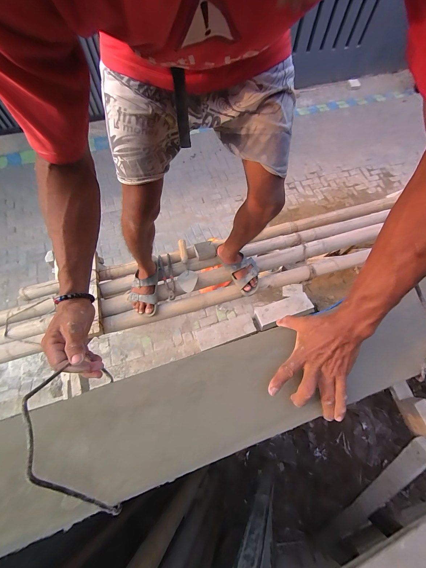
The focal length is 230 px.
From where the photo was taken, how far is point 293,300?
7.396 ft

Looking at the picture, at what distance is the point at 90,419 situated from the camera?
335 millimetres

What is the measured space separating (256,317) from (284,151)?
1.831 m

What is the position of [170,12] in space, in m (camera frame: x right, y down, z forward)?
(-0.035, -0.225, 0.192)

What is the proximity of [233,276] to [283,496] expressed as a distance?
1.573 meters

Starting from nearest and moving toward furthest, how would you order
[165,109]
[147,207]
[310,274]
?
[165,109], [147,207], [310,274]

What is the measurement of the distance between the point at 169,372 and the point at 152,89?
0.515m

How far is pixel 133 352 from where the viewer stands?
84.15 inches

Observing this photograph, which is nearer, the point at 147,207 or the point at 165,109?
the point at 165,109

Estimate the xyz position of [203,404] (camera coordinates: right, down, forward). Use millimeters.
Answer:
(-14, 183, 341)

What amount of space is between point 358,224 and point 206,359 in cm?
108.4

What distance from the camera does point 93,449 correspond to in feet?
1.043

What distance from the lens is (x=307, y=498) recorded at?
1.436 metres

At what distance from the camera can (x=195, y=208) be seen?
9.140 feet

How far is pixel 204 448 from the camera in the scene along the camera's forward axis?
31.8 cm

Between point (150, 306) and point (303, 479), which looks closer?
point (150, 306)

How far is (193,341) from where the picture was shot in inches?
86.54

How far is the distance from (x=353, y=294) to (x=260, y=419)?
0.751 ft

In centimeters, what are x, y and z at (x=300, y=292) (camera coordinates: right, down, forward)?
(91.3, 8.8, 231.8)

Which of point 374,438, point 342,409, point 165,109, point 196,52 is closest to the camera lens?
point 196,52

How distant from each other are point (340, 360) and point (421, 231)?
0.195m

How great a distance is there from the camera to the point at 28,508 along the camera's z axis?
0.292 m

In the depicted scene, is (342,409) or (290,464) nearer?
(342,409)
